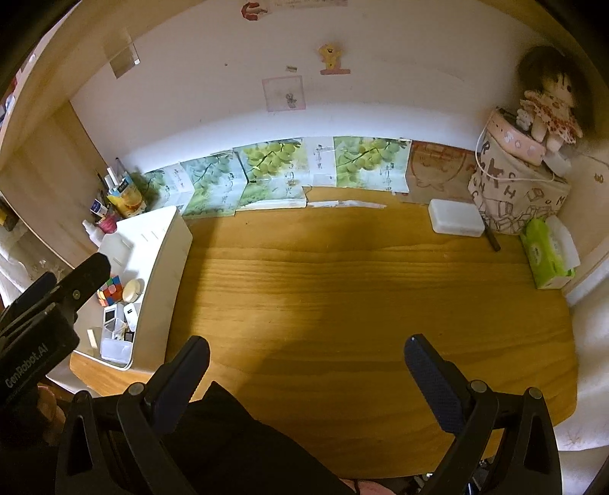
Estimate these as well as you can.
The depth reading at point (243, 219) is eighteen inches.
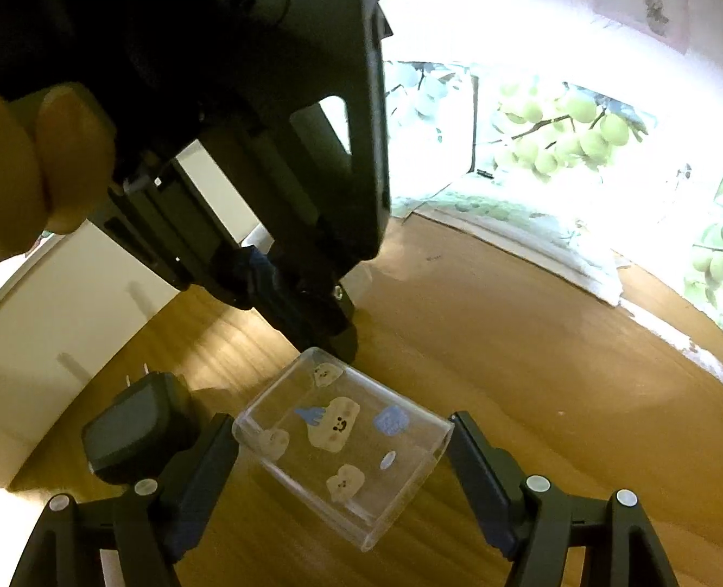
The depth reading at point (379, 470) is four inches.
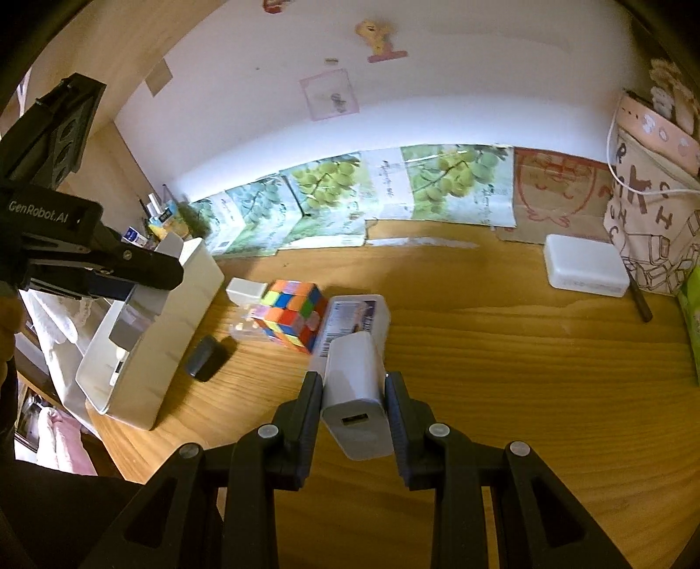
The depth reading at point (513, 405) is seven inches.
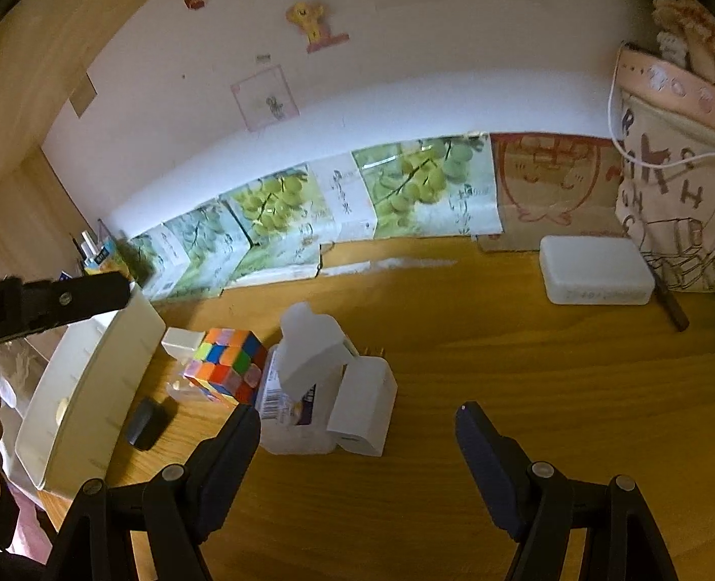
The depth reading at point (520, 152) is eleven inches.
